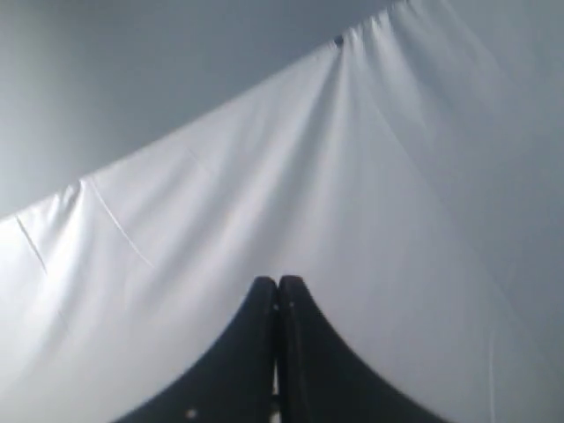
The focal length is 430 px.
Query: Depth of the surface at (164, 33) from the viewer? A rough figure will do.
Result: ~88 cm
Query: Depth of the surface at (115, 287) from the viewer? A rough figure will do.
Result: ~102 cm
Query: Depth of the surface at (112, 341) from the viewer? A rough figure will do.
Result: ~99 cm
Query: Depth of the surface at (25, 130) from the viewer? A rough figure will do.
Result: ~102 cm
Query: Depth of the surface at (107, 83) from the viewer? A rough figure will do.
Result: ~95 cm
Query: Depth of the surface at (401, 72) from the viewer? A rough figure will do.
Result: ~89 cm
